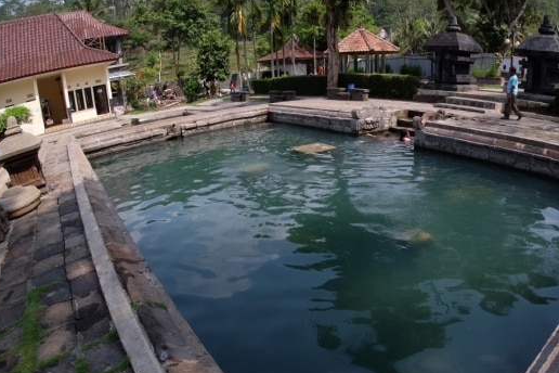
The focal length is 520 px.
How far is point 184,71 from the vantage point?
1937 inches

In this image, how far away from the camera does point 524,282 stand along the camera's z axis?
8.25 m

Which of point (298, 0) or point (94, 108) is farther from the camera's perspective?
point (298, 0)

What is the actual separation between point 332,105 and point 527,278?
18081 millimetres

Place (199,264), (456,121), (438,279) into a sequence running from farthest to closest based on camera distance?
(456,121), (199,264), (438,279)

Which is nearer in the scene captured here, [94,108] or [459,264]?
[459,264]

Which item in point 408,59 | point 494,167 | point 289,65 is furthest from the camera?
point 289,65

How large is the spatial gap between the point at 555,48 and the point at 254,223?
17.2 m

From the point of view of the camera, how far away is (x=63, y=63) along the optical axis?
89.9ft

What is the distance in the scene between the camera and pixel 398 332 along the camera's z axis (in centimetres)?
701

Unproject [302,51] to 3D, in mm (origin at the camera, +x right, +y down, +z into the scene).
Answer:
(2094, -10668, 43227)

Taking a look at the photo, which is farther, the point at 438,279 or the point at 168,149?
the point at 168,149

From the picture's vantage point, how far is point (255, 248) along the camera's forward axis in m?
10.6

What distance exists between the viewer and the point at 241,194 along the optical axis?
1452 cm

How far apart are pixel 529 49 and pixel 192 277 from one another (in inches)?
771

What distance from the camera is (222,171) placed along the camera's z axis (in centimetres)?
1719

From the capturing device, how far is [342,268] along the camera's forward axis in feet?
30.4

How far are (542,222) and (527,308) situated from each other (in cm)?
420

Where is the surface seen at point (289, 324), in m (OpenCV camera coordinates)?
(0.16, 2.04, 7.58)

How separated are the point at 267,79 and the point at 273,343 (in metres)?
30.2

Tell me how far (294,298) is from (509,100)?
1373 cm

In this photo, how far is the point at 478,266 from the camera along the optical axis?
8.93 meters

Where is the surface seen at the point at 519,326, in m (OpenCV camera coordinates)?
(3.45, 2.01, 6.92)
